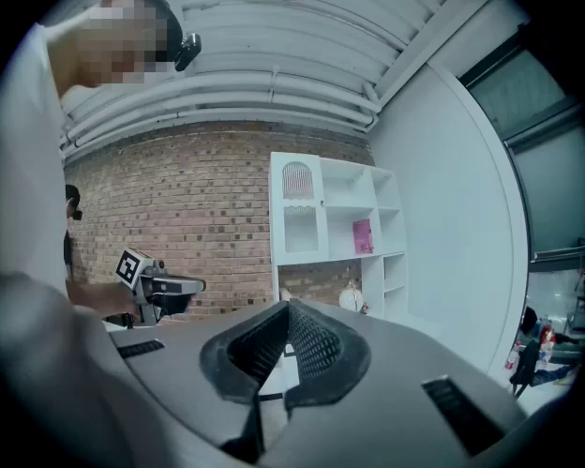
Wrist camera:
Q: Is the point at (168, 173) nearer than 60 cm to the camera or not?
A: No.
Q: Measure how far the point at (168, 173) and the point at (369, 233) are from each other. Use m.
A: Approximately 1.634 m.
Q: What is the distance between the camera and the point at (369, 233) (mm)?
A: Approximately 915 mm.
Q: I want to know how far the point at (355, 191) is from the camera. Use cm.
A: Approximately 105.5 cm.
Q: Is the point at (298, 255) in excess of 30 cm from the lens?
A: Yes.
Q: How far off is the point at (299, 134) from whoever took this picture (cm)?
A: Approximately 120.2 cm.
